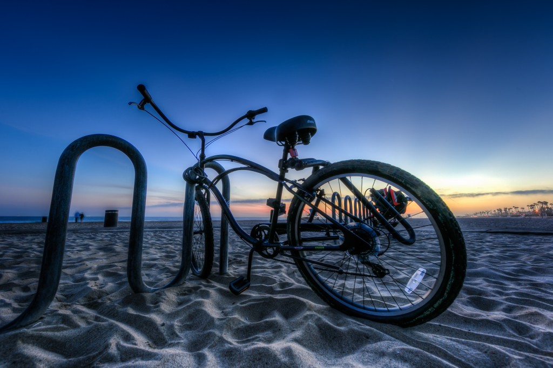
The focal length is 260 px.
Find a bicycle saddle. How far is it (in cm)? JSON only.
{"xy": [292, 131], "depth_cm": 105.4}
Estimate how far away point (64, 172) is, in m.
0.934
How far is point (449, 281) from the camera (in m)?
0.824
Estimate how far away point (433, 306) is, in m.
0.847
